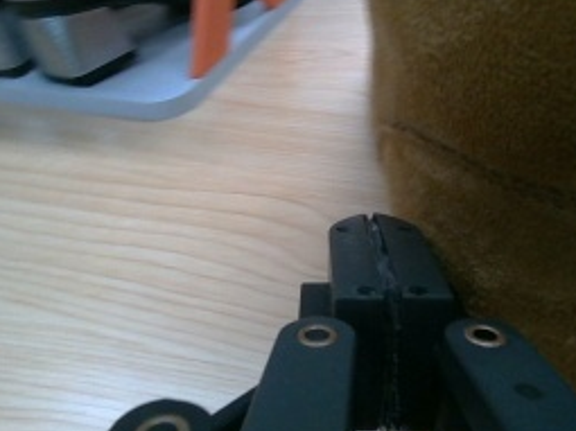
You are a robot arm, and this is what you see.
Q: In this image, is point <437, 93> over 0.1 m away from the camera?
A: Nope
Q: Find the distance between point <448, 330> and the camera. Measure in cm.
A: 7.1 cm
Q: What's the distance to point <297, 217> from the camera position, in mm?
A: 220 mm
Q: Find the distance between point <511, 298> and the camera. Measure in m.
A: 0.081 m
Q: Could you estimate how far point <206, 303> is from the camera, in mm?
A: 192 mm
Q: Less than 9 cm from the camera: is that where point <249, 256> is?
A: Nope
